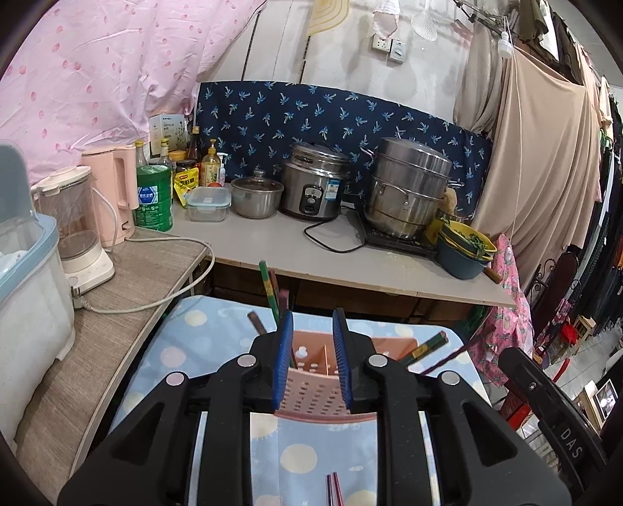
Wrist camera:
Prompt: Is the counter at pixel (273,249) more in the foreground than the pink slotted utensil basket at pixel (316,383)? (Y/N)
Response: N

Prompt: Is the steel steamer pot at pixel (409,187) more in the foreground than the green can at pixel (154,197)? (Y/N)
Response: N

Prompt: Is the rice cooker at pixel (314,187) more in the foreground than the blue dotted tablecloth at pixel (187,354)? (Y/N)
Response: N

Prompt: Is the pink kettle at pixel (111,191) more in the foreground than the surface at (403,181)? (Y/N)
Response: Y

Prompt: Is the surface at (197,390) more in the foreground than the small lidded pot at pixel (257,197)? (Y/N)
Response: Y

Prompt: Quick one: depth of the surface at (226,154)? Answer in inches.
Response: around 37.4 inches

